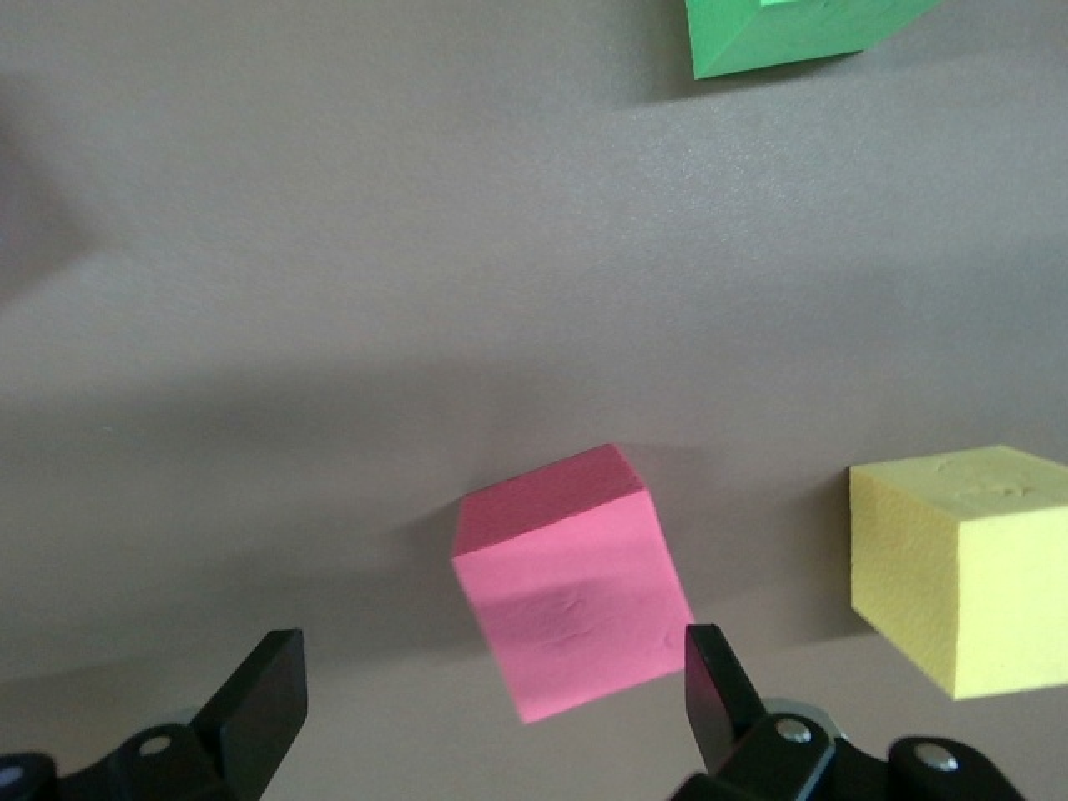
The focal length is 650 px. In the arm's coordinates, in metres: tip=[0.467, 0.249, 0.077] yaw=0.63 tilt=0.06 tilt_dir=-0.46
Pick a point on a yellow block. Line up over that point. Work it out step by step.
Yellow block: pixel (968, 559)
Going straight down, the gripper lands at: (497, 591)
Gap right in the picture ~ 0.144 m
Gap up in the picture ~ 0.004 m
Picture right, in the arm's axes = (cos(yaw), sin(yaw)) = (cos(0.63), sin(0.63)) = (0.808, 0.589)
Picture up, in the arm's axes = (-sin(yaw), cos(yaw)) = (-0.589, 0.808)
Move = gap right * picture right + gap up * picture up = 0.144 * (0.808, 0.589) + 0.004 * (-0.589, 0.808) = (0.114, 0.088) m
Goal = tip + move = (0.467, 0.249) + (0.114, 0.088) = (0.581, 0.337) m
Distance to move = sqrt(0.114**2 + 0.088**2) = 0.144 m
Lined up before moving (within 0.02 m)? 0.144 >= 0.02, so no
